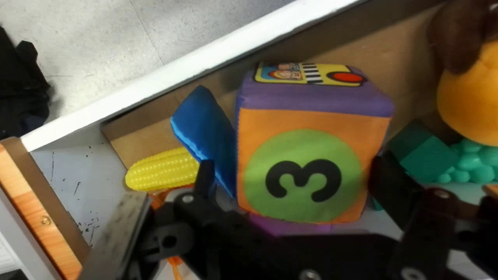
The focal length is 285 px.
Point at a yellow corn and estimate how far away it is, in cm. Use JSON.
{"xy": [164, 171], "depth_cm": 23.8}
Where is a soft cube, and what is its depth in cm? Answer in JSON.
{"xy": [303, 121], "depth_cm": 14.6}
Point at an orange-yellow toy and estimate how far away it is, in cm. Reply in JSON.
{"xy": [472, 96], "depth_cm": 16.2}
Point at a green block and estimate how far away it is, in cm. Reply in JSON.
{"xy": [425, 153], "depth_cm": 20.1}
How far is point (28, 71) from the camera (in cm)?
84.2
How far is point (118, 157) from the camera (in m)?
0.273
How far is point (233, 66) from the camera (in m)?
0.226
